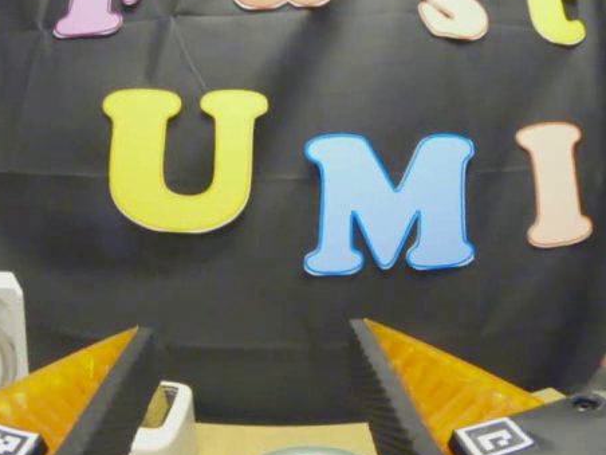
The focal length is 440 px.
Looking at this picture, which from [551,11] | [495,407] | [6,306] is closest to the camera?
[495,407]

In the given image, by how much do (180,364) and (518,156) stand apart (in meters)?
0.925

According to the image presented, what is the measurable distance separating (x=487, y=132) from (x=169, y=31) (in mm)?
809

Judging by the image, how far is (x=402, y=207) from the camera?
2.956 ft

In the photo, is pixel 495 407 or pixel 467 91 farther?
pixel 467 91

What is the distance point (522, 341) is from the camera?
879 mm

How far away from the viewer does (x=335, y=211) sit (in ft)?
2.982

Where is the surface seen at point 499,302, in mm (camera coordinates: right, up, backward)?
(436, -207, -876)

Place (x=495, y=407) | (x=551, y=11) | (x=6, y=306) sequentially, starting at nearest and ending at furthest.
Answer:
(x=495, y=407), (x=6, y=306), (x=551, y=11)

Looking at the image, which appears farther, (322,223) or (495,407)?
(322,223)

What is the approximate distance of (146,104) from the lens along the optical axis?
878mm

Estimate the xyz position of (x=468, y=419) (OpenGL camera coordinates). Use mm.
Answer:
(43, -58, -94)

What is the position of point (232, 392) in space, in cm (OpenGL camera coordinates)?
(-14.7, -44.4, -92.6)

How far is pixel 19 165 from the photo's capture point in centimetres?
85.6

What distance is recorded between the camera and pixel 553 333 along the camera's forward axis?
88.3 cm

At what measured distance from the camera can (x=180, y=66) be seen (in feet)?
2.960

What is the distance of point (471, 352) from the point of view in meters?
0.876

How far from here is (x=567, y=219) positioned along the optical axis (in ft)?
2.889

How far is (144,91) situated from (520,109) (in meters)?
0.891

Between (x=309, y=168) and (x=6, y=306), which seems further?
(x=309, y=168)

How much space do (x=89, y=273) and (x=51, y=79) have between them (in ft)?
1.814

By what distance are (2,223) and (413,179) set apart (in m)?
0.963

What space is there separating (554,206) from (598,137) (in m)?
0.240
